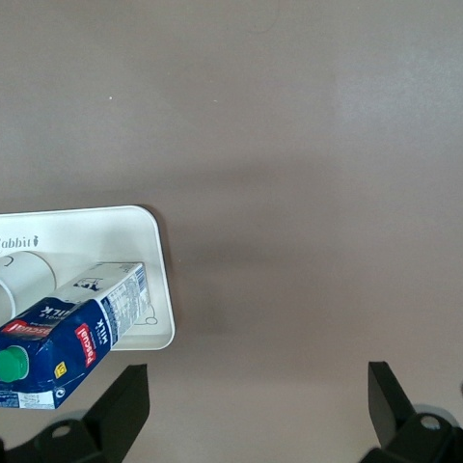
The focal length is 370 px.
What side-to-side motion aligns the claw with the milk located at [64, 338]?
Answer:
20.5cm to the left or so.
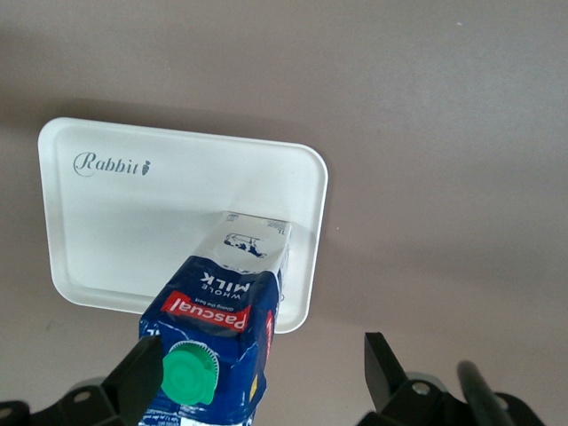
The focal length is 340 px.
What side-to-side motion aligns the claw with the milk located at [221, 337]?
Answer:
2.6cm to the left or so.
